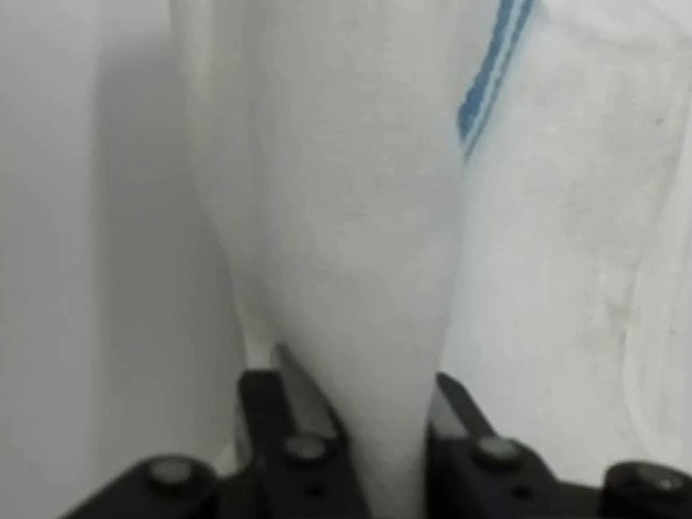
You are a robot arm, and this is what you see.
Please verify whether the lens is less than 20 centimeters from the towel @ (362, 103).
Yes.
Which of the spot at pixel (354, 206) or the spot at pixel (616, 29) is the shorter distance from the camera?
The spot at pixel (354, 206).
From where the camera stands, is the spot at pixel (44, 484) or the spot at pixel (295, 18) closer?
The spot at pixel (295, 18).
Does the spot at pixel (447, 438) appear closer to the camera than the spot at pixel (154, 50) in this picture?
Yes.
